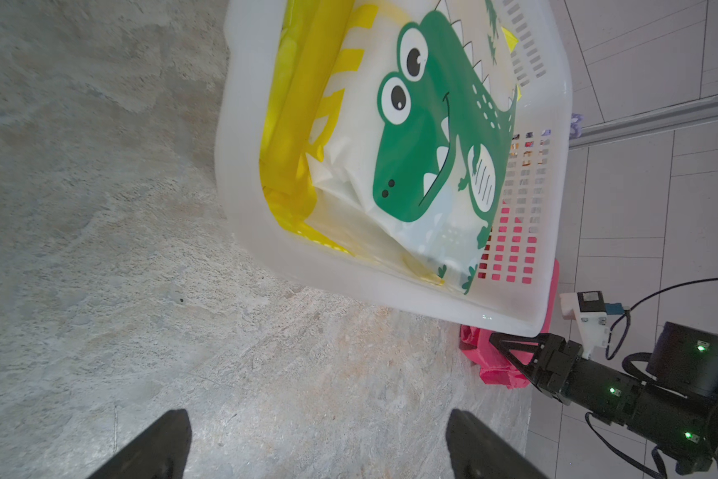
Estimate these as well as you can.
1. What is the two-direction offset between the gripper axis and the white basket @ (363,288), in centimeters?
1.7 cm to the right, then 2.3 cm up.
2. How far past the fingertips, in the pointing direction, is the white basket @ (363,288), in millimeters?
~38 mm.
